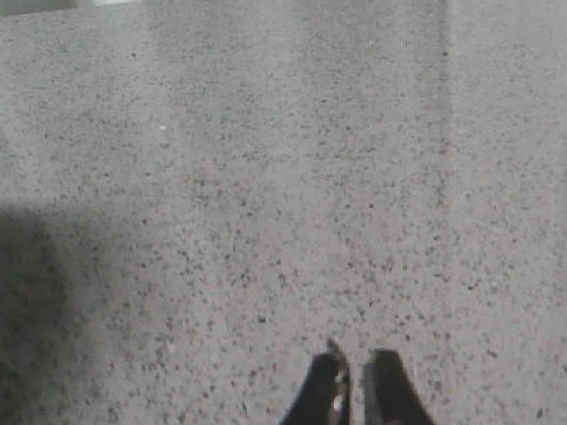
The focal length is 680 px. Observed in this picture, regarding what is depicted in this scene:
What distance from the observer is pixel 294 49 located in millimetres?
494

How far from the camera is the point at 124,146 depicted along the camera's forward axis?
15.95 inches

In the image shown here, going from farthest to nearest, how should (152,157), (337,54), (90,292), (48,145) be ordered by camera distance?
(337,54), (48,145), (152,157), (90,292)

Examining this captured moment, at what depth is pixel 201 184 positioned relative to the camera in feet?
1.19

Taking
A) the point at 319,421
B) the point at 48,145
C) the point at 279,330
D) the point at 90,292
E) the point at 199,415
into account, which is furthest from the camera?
the point at 48,145

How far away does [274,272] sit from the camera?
0.969 feet

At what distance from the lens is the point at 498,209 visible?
1.013 ft

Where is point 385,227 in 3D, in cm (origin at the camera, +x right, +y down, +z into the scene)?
(4.6, 0.7, 31.0)

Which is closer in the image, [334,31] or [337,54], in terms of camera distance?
[337,54]

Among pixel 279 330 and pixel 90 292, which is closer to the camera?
pixel 279 330

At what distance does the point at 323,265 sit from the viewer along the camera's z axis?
0.29 meters

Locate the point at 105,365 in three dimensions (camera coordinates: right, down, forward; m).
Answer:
(-0.066, 0.057, 0.265)

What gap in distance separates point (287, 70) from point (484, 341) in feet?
0.89

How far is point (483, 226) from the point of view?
30.1cm

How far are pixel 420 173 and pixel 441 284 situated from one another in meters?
0.08

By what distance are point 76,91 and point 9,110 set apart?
43 millimetres

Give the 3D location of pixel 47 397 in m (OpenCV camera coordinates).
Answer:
(-0.084, 0.066, 0.256)

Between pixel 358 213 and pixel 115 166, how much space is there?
0.14 meters

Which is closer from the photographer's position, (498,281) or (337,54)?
(498,281)

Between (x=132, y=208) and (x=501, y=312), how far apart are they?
18.9 cm

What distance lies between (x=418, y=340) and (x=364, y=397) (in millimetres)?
164

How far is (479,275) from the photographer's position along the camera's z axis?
0.28m

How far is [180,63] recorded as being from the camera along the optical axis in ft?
1.63
